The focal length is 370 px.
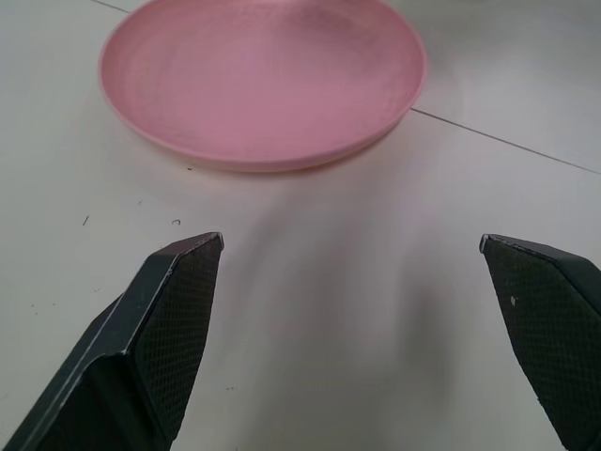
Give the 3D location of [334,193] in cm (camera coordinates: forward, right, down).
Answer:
(19.7, 2.1, -1.7)

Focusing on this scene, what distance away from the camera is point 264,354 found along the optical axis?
5.69 inches

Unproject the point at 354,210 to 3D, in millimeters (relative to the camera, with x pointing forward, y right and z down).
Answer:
(190, 30, -7)

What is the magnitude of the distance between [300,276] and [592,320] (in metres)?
0.116

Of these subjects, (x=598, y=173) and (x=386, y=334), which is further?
(x=598, y=173)

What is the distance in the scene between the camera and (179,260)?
7.4cm

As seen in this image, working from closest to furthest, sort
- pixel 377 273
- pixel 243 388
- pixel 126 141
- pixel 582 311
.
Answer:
pixel 582 311, pixel 243 388, pixel 377 273, pixel 126 141

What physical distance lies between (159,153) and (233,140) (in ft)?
0.139

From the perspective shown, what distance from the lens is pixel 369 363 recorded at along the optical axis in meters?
0.146

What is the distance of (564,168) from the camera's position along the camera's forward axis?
0.221m

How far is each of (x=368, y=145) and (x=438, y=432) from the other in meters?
0.151

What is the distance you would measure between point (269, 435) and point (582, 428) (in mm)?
93

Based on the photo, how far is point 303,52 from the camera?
264 millimetres

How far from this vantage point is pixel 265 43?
0.269m

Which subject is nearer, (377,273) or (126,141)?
(377,273)

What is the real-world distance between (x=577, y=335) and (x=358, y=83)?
21.1 cm

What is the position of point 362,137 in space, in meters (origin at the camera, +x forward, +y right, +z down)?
(0.191, 0.034, -0.045)

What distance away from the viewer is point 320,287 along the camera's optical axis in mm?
165

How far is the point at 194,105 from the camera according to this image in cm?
22.7

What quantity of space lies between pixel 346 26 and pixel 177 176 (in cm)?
17.7

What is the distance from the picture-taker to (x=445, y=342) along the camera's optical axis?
149 millimetres

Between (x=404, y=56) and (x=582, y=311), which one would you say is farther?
(x=404, y=56)

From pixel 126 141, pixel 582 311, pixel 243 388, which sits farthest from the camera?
pixel 126 141
